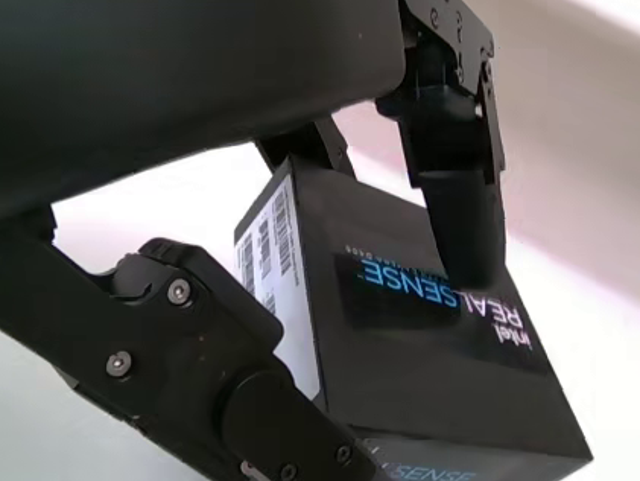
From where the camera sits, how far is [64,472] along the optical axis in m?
0.142

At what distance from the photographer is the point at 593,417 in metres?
0.243

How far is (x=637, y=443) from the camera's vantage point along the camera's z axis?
24.0 centimetres

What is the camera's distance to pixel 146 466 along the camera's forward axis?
15.0 cm
